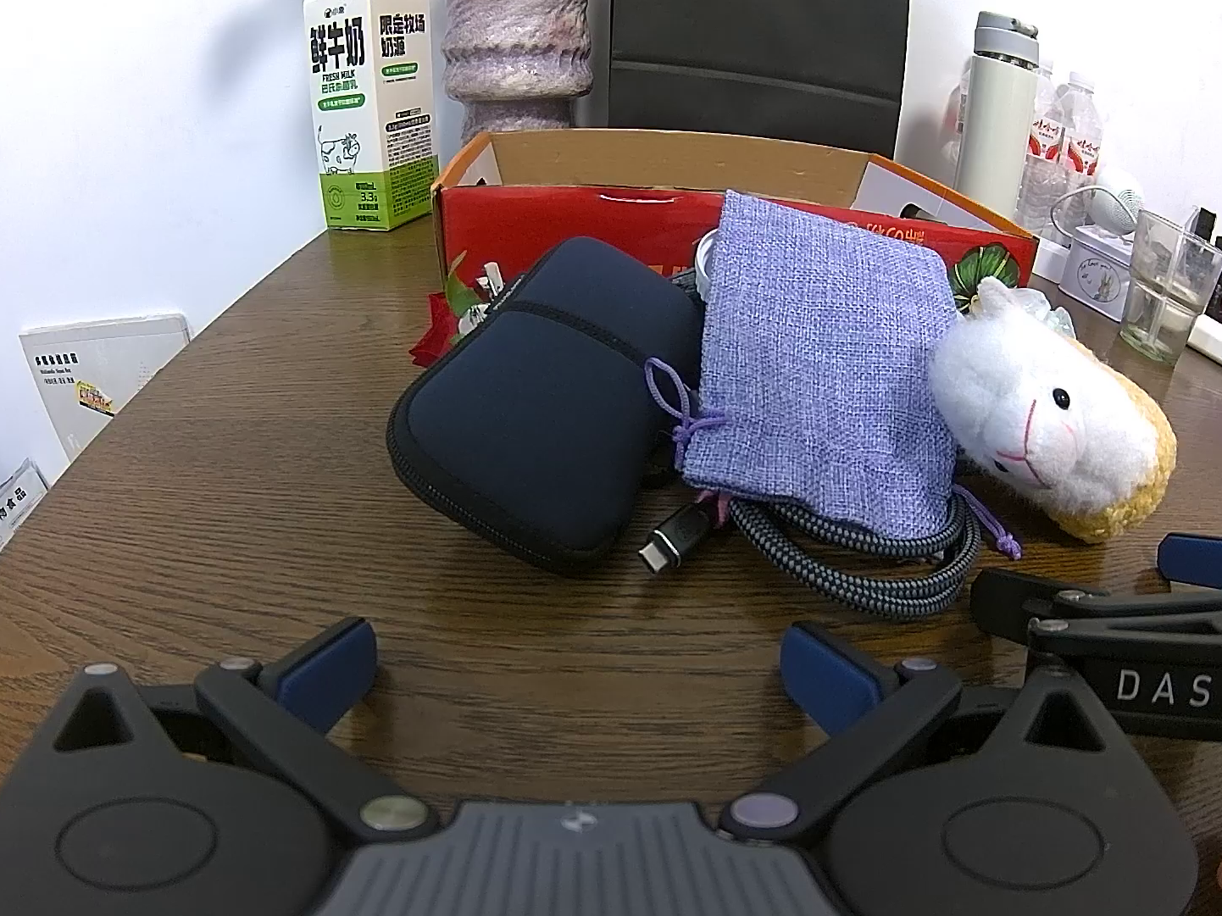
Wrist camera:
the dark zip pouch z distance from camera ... 171 millimeters
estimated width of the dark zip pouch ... 77 millimeters
